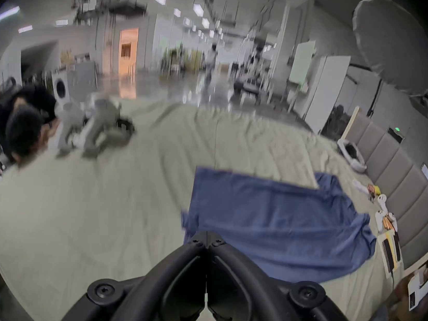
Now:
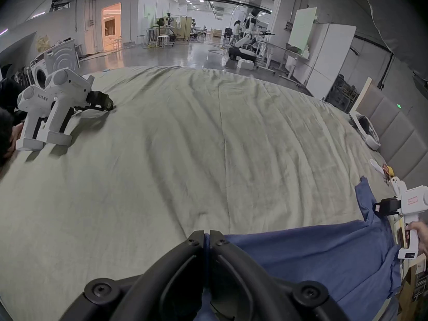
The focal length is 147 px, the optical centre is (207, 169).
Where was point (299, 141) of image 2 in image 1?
[277, 166]
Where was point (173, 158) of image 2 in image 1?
[179, 171]
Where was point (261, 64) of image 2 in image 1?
[264, 99]
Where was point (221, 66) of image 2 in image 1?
[227, 100]
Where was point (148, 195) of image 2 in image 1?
[160, 192]
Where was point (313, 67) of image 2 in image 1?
[311, 100]
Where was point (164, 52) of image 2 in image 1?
[175, 83]
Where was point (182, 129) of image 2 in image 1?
[186, 153]
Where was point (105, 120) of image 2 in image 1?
[129, 139]
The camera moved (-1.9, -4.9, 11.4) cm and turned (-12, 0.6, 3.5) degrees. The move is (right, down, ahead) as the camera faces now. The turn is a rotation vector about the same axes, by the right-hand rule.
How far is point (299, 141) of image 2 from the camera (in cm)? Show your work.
Same point in image 1: (277, 166)
Lens distortion: too large to triangulate
Depth by eye ≈ 35.1 cm
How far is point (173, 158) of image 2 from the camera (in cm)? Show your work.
Same point in image 1: (179, 171)
Lens distortion: small
Corrected for the turn = (179, 171) rotated by (12, -0.6, -3.5) degrees = (176, 142)
Parallax in y = 142 − 158 = -16 px
Pixels from centre = 142 − 169 = -27 px
Depth = (focal length × move down − pixels from centre × move ahead) / parallax = (147 × (-4.9) − (-27) × 11.4) / (-16) = (-720.3 − (-307.8)) / (-16) = -412.5 / (-16) = 25.8 cm
